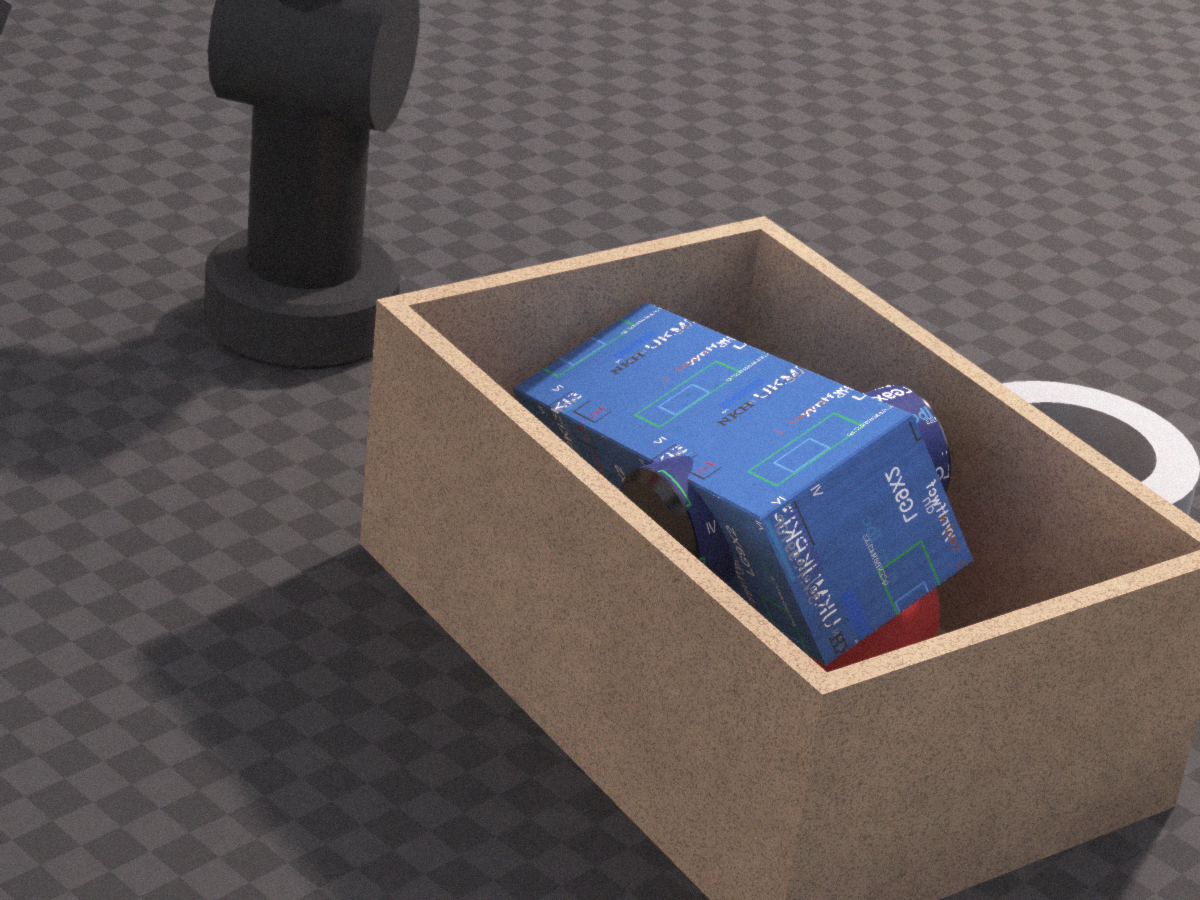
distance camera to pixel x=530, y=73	163.3 cm
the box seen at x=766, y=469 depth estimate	102.1 cm
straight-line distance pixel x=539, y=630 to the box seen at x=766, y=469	11.6 cm
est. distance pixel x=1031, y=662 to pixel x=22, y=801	37.4 cm
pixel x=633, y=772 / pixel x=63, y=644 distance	24.2 cm
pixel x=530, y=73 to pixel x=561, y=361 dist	49.6 cm
